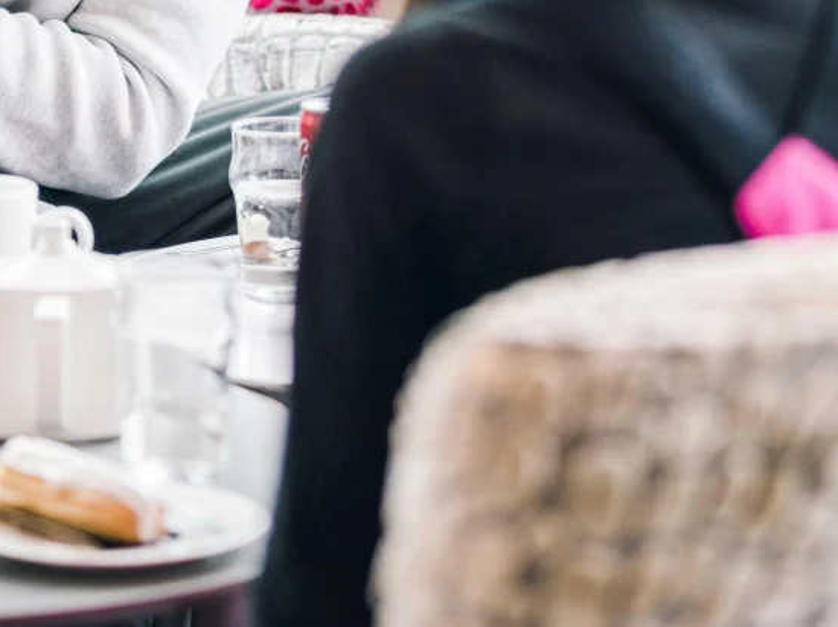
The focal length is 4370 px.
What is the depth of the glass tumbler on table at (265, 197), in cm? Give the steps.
Endpoints: (265, 116), (265, 300)
Real size ≈ 12.4 cm
Size in the image = 300 - 116 = 184 px
Distance = focal length × real size / size in the image = 4370 × 12.4 / 184 = 294.5 cm
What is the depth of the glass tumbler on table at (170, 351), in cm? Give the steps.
Endpoints: (182, 249), (176, 480)
Real size ≈ 13.2 cm
Size in the image = √((182 - 176)² + (480 - 249)²) = 231 px
Distance = focal length × real size / size in the image = 4370 × 13.2 / 231 = 249.7 cm
